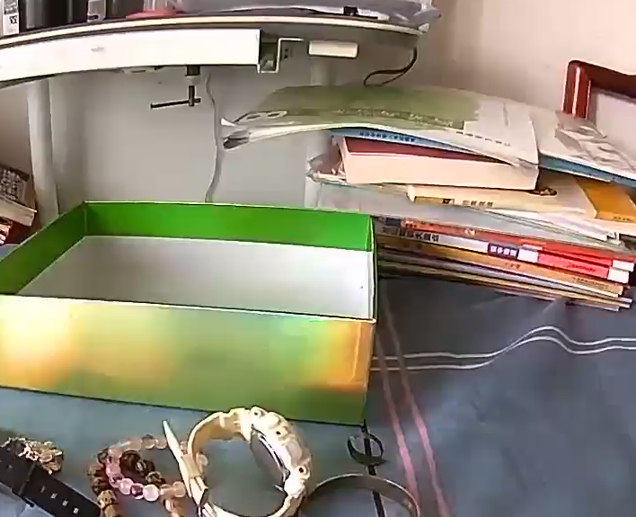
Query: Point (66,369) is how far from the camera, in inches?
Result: Around 12.7 in.
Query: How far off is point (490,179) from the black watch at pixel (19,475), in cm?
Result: ~41.4 cm
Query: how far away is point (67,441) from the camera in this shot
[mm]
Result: About 294 mm from the camera.
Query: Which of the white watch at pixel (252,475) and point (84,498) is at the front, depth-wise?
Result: It's point (84,498).
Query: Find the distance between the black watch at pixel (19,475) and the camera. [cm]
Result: I'd estimate 23.2 cm.
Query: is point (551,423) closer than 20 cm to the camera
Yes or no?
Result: no
